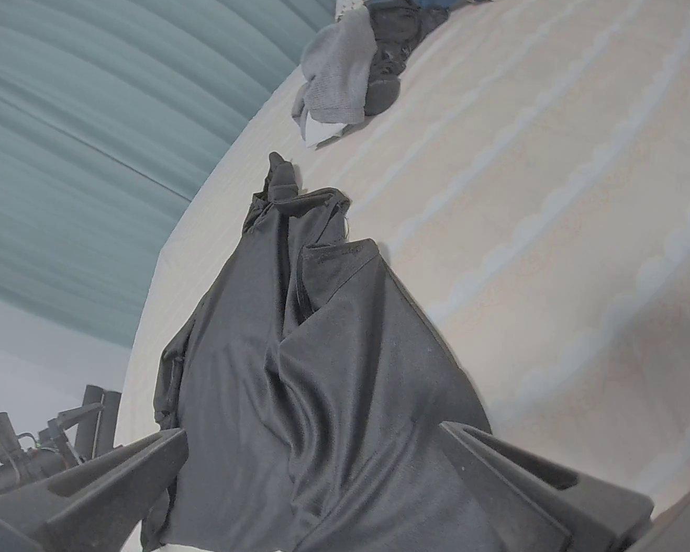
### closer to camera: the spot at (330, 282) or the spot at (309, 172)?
spot at (330, 282)

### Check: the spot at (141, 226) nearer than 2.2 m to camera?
yes

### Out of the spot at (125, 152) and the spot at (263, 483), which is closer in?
spot at (263, 483)

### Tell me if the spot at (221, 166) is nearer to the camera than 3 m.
yes

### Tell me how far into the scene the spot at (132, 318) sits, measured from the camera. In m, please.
1.860

